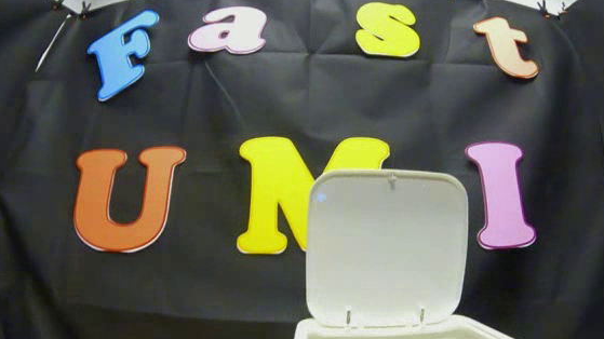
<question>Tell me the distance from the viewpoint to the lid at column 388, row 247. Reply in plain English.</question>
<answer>The distance between the lens and the lid at column 388, row 247 is 15.0 inches.</answer>
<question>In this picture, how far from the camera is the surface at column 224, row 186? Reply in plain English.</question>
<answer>Relative to the camera, the surface at column 224, row 186 sits at a depth of 32.0 inches.</answer>
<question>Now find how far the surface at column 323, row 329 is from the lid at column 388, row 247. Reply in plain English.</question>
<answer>The 3D distance between the lid at column 388, row 247 and the surface at column 323, row 329 comes to 5.3 inches.</answer>
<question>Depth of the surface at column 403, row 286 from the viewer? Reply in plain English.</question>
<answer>The distance between the lens and the surface at column 403, row 286 is 14.7 inches.</answer>
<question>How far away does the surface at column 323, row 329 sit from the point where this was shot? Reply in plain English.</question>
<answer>From the look of it, the surface at column 323, row 329 is 14.0 inches from the camera.</answer>
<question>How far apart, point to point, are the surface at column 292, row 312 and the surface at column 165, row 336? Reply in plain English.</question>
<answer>The distance separating the surface at column 292, row 312 and the surface at column 165, row 336 is roughly 12.1 inches.</answer>
